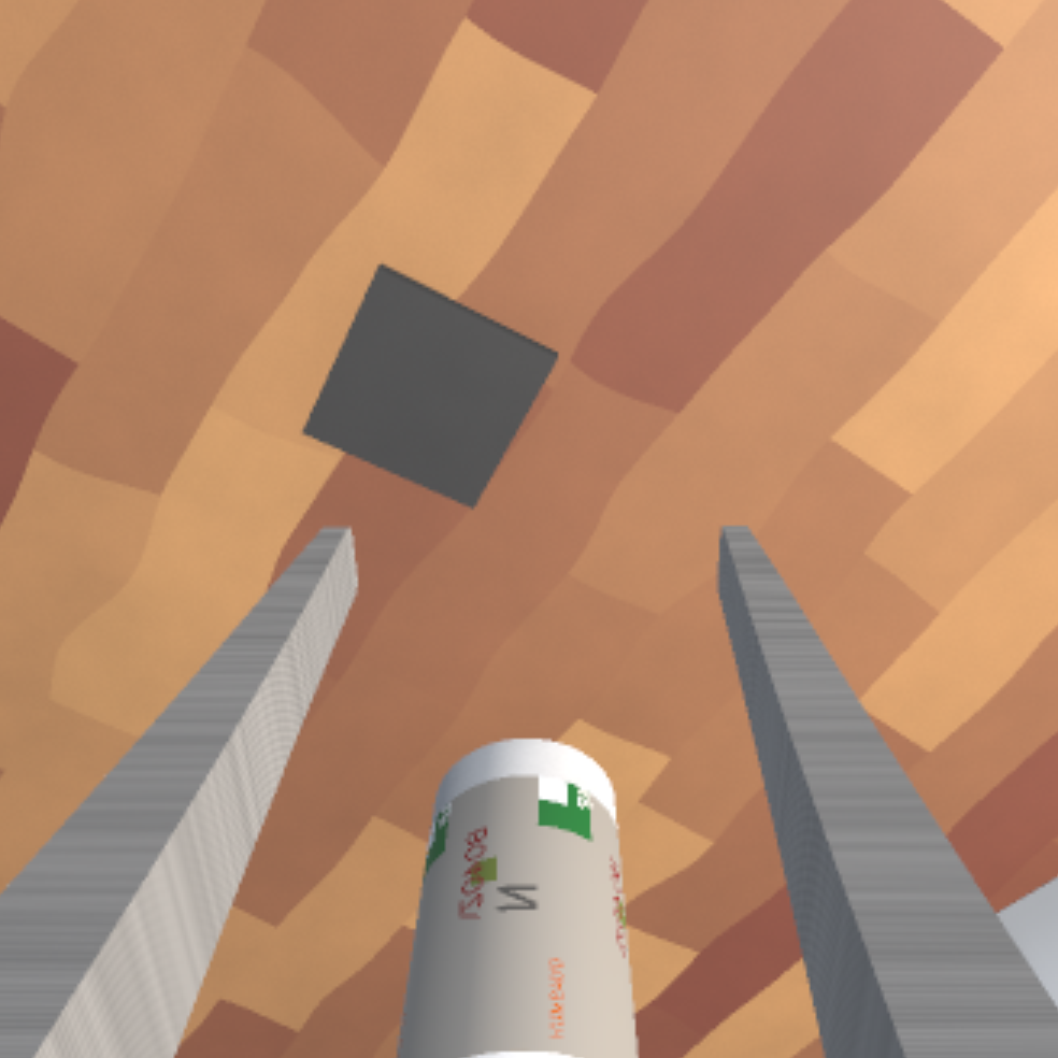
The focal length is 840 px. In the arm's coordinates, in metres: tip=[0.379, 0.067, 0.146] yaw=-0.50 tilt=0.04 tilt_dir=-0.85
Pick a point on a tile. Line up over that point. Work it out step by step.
Tile: at (427, 388)
Where the gripper would land: (541, 339)
Offset right in the image ≈ -0.030 m
Offset up in the image ≈ -0.010 m
Image right, in the arm's axes = (cos(yaw), sin(yaw)) = (cos(-0.50), sin(-0.50)) = (0.878, -0.479)
Image up, in the arm's axes = (-sin(yaw), cos(yaw)) = (0.479, 0.878)
Move = offset right × image right + offset up × image up = -0.030 × (0.878, -0.479) + (-0.010) × (0.479, 0.878) = (-0.031, 0.006) m
Goal = tip + move = (0.379, 0.067) + (-0.031, 0.006) = (0.348, 0.073) m
Distance to move = √((-0.031)² + 0.006²) = 0.032 m
Lined up already (within 0.02 m)? 0.032 ≥ 0.02, so no
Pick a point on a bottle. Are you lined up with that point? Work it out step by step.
Bottle: at (517, 985)
Where the gripper would land: (541, 339)
Offset right in the image ≈ -0.009 m
Offset up in the image ≈ -0.132 m
Image right, in the arm's axes = (cos(yaw), sin(yaw)) = (cos(-0.50), sin(-0.50)) = (0.878, -0.479)
Image up, in the arm's axes = (-sin(yaw), cos(yaw)) = (0.479, 0.878)
Move = offset right × image right + offset up × image up = -0.009 × (0.878, -0.479) + (-0.132) × (0.479, 0.878) = (-0.071, -0.112) m
Goal = tip + move = (0.379, 0.067) + (-0.071, -0.112) = (0.308, -0.045) m
Distance to move = √((-0.071)² + (-0.112)²) = 0.133 m
Lined up (within 0.02 m)? 0.133 ≥ 0.02, so no
